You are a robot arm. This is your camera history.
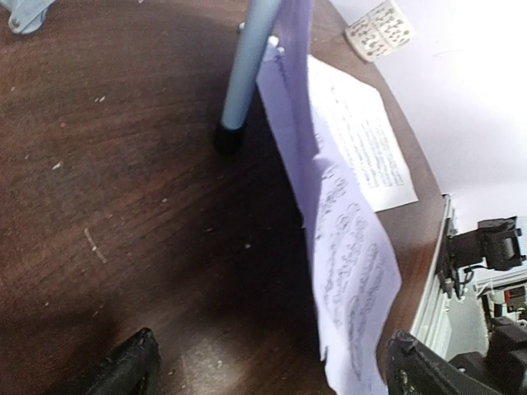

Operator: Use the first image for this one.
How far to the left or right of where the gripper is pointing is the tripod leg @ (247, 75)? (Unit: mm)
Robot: Left: 13 millimeters
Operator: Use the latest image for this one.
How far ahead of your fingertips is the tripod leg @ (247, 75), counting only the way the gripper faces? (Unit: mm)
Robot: 74 millimeters
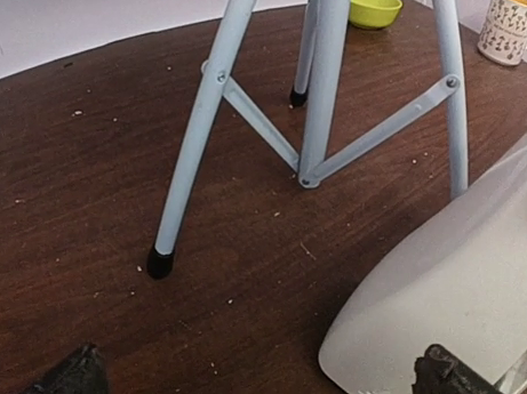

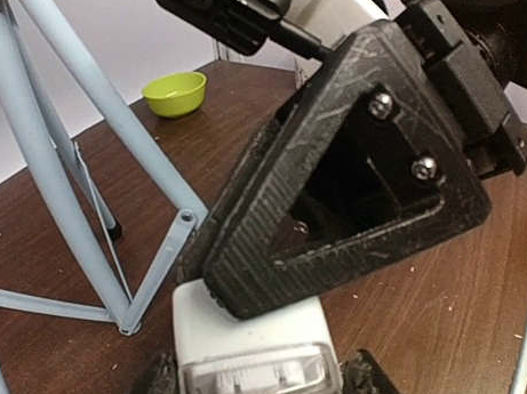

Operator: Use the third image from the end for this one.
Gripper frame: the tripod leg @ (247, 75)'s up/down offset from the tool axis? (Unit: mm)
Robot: Up: 93 millimeters
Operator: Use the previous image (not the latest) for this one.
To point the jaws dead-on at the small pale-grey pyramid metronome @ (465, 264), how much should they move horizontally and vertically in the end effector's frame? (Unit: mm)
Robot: Right: 72 millimeters; up: 8 millimeters
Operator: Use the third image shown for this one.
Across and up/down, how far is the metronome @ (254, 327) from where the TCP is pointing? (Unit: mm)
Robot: Left: 2 millimeters; up: 20 millimeters
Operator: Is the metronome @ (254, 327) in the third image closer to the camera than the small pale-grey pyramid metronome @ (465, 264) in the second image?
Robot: Yes
